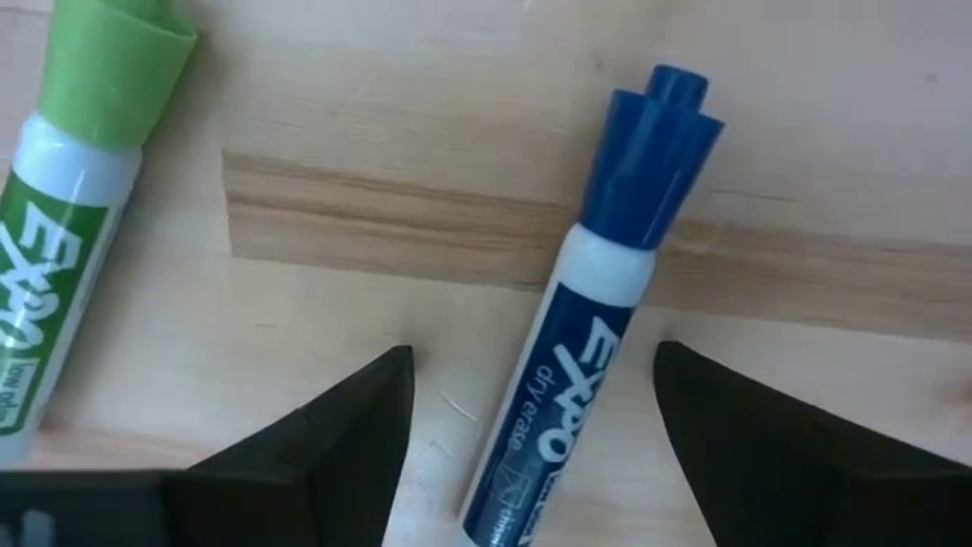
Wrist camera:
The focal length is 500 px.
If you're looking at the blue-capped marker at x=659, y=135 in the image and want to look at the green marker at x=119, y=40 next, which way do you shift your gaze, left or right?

left

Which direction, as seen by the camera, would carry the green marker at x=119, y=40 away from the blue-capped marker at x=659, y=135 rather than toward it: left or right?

left

